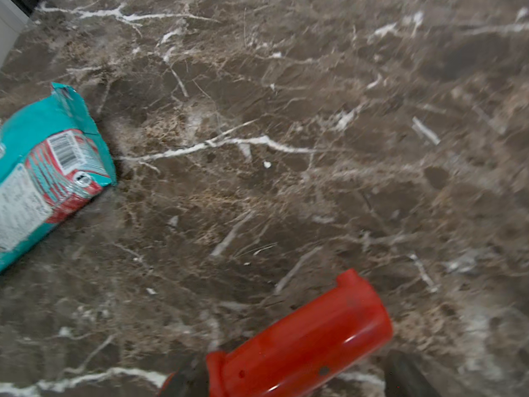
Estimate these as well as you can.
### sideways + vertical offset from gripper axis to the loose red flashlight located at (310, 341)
0.7 cm to the right; 3.0 cm down

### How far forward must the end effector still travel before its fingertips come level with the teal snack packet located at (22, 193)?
14.2 cm

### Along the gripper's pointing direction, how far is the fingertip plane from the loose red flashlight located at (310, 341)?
3.5 cm

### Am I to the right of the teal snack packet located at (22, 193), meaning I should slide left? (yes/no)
Yes

